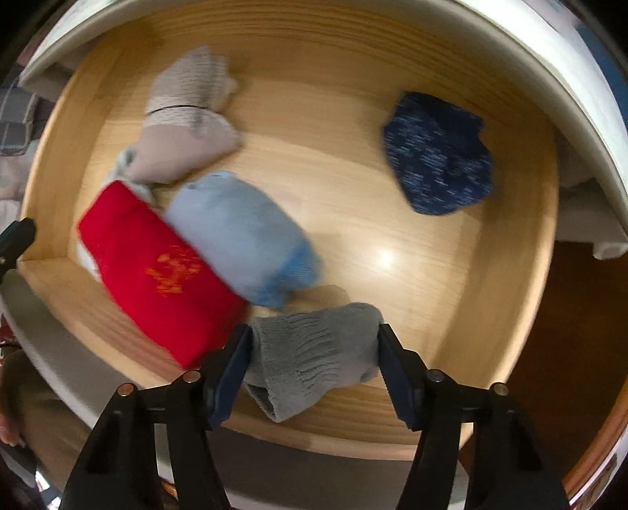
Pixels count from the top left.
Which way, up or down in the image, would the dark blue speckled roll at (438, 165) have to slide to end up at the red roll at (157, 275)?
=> Down
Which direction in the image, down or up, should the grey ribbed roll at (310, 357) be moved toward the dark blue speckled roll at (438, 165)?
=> Up
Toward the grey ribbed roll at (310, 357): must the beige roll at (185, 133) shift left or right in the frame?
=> Right
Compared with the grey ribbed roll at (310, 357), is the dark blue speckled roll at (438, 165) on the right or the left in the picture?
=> Right
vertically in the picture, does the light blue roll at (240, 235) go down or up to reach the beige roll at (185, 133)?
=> Up
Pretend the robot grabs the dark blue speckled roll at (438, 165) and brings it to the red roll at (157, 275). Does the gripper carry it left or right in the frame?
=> Left
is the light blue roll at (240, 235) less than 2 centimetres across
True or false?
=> False
